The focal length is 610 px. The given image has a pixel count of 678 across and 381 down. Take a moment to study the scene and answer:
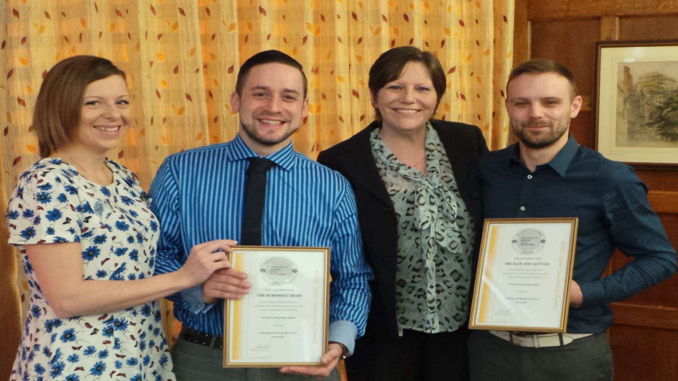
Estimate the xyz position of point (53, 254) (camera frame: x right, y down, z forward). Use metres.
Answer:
(-0.74, 0.17, 1.59)

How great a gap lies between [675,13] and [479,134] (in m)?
1.37

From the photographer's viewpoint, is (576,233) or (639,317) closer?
(576,233)

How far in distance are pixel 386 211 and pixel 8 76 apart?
7.67ft

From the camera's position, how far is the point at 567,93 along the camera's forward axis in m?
2.07

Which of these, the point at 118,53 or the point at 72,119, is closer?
the point at 72,119

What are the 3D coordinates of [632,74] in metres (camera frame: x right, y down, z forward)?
(1.47, -0.58, 3.07)

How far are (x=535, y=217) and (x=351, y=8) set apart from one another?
172 cm

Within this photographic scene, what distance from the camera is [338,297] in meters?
2.04

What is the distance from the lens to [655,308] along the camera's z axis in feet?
10.5

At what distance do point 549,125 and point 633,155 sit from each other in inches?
52.6

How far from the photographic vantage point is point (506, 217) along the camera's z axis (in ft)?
6.96

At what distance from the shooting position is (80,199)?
164 cm

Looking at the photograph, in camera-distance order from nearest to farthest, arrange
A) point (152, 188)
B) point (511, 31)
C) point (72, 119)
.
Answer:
point (72, 119) → point (152, 188) → point (511, 31)

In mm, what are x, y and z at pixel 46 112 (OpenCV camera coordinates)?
(-805, -216, 1686)

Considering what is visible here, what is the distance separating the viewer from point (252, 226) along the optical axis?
1902 mm

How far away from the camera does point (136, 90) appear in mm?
3279

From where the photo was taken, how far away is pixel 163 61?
3.28 m

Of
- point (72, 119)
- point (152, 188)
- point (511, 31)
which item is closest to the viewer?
point (72, 119)

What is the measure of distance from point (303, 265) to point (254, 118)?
1.69 ft

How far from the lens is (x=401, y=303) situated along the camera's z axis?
86.6 inches

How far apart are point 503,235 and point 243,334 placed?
865mm
